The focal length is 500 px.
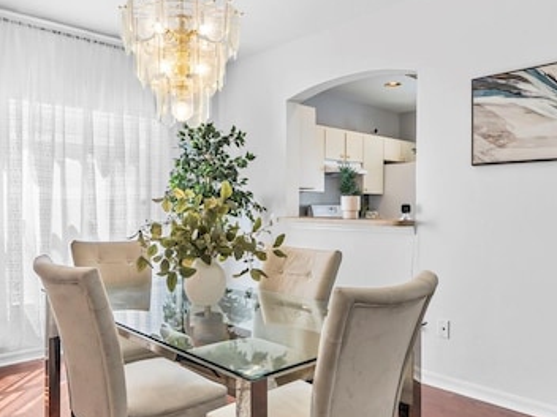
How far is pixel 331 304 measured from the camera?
1.35m

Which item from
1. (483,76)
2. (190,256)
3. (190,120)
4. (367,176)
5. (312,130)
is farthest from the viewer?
(367,176)

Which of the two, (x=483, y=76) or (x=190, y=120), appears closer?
(x=190, y=120)

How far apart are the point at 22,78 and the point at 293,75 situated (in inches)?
83.9

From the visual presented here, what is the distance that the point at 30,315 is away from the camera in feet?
11.5

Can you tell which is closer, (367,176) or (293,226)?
(293,226)

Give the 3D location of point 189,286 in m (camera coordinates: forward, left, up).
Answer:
(2.16, 0.40, -0.34)

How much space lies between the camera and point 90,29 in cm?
379

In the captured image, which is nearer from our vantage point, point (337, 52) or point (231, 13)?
point (231, 13)

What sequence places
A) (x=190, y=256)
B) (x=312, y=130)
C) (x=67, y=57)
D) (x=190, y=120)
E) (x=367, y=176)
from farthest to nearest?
1. (x=367, y=176)
2. (x=312, y=130)
3. (x=67, y=57)
4. (x=190, y=120)
5. (x=190, y=256)

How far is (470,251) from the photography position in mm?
3220

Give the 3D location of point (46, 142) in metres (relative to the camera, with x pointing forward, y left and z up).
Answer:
(3.57, 1.74, 0.49)

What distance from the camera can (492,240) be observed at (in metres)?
3.13

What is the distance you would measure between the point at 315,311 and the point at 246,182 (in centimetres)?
217

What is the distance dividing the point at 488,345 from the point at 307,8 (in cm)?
251

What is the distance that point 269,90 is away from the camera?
14.5ft

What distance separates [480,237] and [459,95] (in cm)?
90

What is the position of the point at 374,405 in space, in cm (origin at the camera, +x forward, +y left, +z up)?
(154, -28, -59)

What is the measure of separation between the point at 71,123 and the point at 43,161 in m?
0.38

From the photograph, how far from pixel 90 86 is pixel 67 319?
8.74ft

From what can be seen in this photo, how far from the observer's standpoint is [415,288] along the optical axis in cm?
148

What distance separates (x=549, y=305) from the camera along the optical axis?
115 inches

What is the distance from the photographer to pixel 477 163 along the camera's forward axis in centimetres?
317
